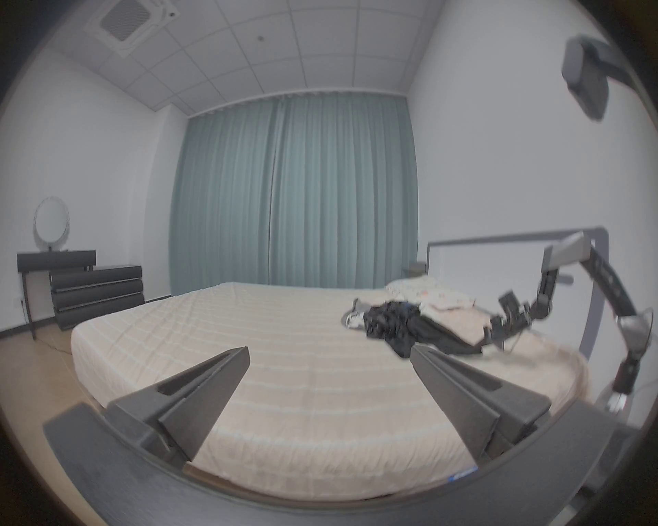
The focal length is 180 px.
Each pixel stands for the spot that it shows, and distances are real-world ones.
How much is the distance from the point at (281, 367) to the point at (288, 155)? Roughly is fine.
Answer: 2.17 meters
Is the point at (299, 411) nearer the camera than the point at (288, 155), or is it the reverse?
Answer: The point at (299, 411)
Could you estimate how far the point at (357, 168) is from the camera? Roughly is fine.
Answer: 1.88 meters
Does the point at (281, 367) lie beyond 0.3 meters of the camera?
Answer: Yep
From the camera, how far is the point at (209, 303)? Roughly is fine.
Answer: 0.97 meters
Tell me which of the point at (245, 163) and the point at (456, 216) sits nearer to the lens.
Answer: The point at (456, 216)
